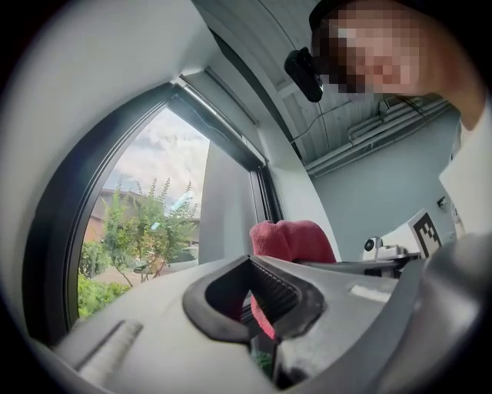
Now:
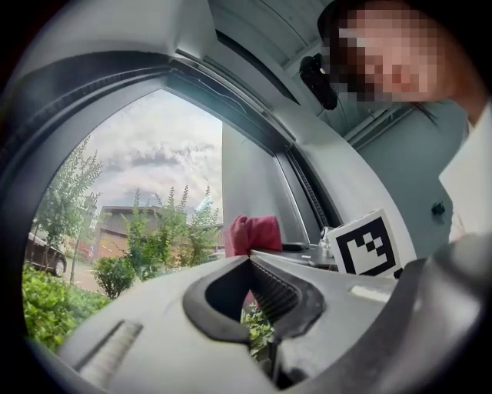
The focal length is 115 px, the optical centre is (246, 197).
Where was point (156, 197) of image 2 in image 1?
[137, 185]
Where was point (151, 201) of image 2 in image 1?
[131, 188]
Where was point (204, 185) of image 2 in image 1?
[185, 176]
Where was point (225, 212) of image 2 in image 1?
[203, 211]
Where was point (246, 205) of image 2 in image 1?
[221, 207]
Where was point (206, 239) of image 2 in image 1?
[182, 233]
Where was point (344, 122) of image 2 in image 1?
[324, 144]
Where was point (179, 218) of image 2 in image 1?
[158, 210]
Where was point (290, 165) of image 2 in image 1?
[258, 183]
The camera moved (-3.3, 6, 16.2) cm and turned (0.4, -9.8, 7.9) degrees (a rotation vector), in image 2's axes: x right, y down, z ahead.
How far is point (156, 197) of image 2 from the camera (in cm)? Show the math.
Same point in image 1: (137, 185)
Lens distortion: too large to triangulate
Depth by eye ≈ 180.3 cm
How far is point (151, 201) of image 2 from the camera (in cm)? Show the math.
Same point in image 1: (131, 188)
Lens distortion: too large to triangulate
Depth by eye ≈ 173.9 cm
